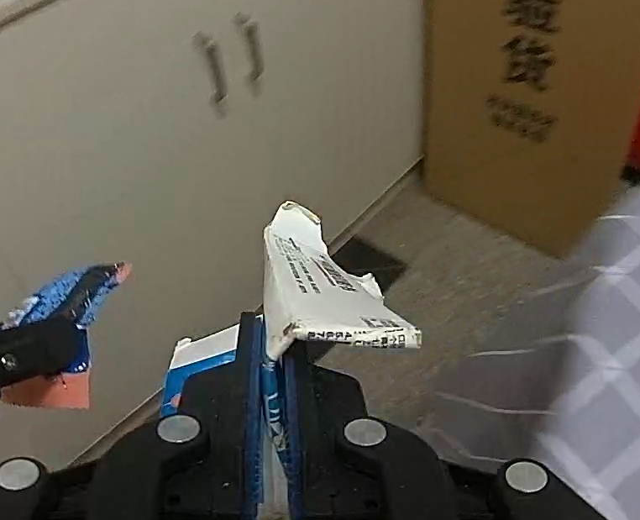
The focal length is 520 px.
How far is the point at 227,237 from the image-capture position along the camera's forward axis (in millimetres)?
840

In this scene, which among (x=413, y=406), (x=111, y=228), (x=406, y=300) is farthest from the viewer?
(x=406, y=300)

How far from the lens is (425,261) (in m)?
1.165

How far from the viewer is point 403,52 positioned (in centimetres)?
98.4

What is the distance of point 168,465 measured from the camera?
71mm

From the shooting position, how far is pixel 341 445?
0.256ft

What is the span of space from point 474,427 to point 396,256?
845 mm

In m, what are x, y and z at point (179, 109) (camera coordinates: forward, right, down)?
(0.639, -0.182, -0.195)

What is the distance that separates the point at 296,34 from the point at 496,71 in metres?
0.444

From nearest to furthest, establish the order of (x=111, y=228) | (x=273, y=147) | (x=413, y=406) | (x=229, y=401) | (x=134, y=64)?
1. (x=229, y=401)
2. (x=134, y=64)
3. (x=111, y=228)
4. (x=273, y=147)
5. (x=413, y=406)

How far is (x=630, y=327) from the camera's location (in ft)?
0.637

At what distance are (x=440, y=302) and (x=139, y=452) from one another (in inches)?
41.63

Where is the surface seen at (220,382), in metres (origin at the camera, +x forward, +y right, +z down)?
(0.093, -0.018, 0.023)

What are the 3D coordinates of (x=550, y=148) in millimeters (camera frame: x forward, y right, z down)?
(977, 478, -217)

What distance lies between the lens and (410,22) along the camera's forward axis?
95.5 cm

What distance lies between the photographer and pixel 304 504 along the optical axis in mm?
69

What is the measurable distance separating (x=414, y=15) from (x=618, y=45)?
0.418 meters

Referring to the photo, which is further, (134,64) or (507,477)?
(134,64)

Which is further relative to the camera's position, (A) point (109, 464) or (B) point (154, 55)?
(B) point (154, 55)

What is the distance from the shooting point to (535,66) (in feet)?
2.886

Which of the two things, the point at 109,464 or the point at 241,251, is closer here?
the point at 109,464

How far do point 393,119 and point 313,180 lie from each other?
0.847ft

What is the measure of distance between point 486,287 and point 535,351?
88.0 cm
